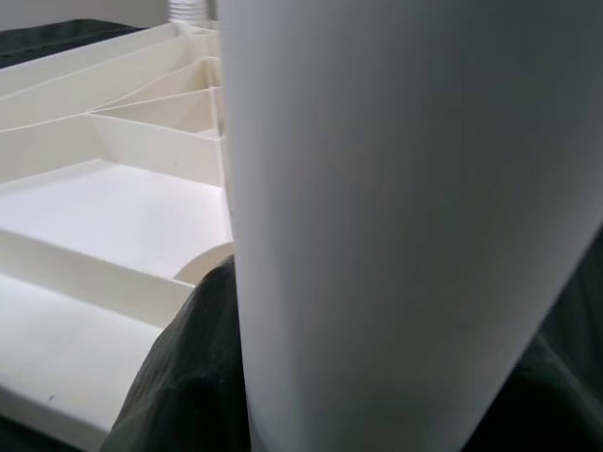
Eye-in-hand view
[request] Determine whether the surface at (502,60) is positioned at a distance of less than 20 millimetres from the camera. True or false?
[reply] false
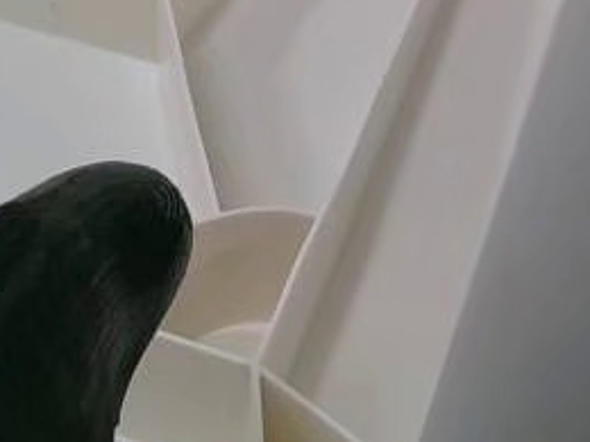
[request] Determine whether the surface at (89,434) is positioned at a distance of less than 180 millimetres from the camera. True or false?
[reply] true
